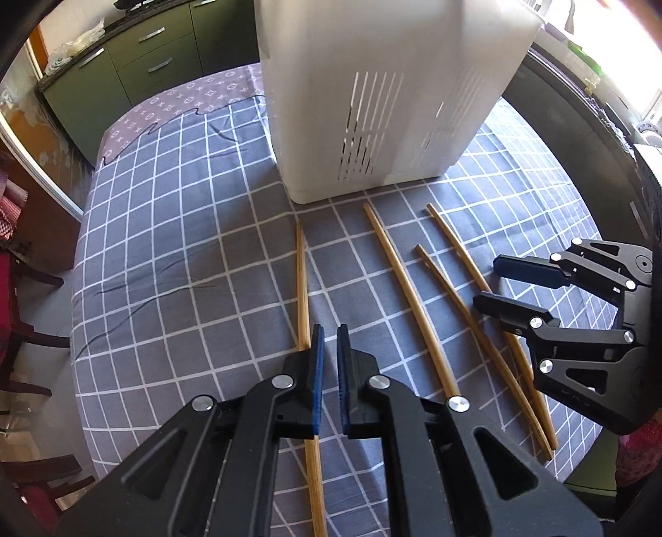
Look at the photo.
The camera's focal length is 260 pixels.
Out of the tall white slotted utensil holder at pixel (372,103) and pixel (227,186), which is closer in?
the tall white slotted utensil holder at pixel (372,103)
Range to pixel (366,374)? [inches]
3.4 inches
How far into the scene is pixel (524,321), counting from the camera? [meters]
0.113 meters
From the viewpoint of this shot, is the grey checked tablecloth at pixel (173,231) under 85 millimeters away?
no
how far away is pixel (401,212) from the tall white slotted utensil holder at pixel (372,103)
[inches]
3.4 inches
